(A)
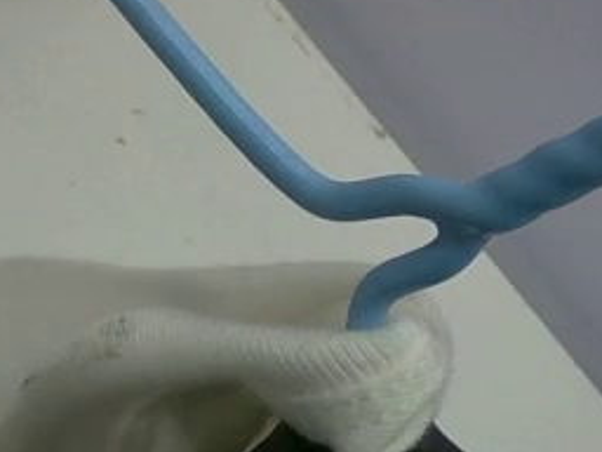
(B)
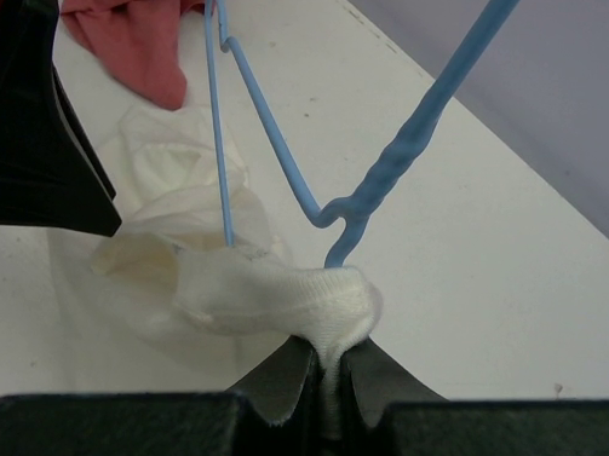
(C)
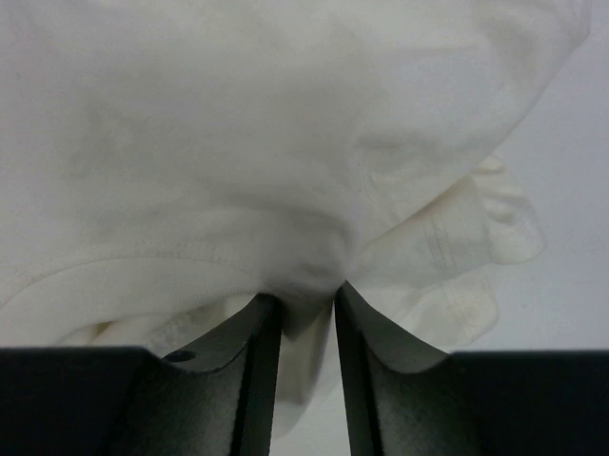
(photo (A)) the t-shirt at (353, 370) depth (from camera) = 10.2 centimeters
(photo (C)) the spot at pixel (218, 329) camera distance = 9.5 centimeters
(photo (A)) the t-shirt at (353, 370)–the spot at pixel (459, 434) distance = 51.2 centimeters
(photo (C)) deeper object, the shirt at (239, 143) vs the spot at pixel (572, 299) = the spot at pixel (572, 299)
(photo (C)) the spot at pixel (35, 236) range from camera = 14.8 centimeters
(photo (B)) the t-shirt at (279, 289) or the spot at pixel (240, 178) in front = the t-shirt at (279, 289)
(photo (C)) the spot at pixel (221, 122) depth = 12.8 centimeters
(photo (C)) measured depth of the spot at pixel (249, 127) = 12.7 centimeters
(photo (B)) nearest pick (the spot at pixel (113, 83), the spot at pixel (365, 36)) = the spot at pixel (113, 83)
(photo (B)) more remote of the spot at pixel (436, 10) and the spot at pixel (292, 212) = the spot at pixel (436, 10)
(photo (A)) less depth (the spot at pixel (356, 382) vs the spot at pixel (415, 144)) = the spot at pixel (356, 382)
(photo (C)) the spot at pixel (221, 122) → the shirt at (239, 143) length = 1.0 centimeters
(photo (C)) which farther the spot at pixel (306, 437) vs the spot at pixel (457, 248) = the spot at pixel (306, 437)
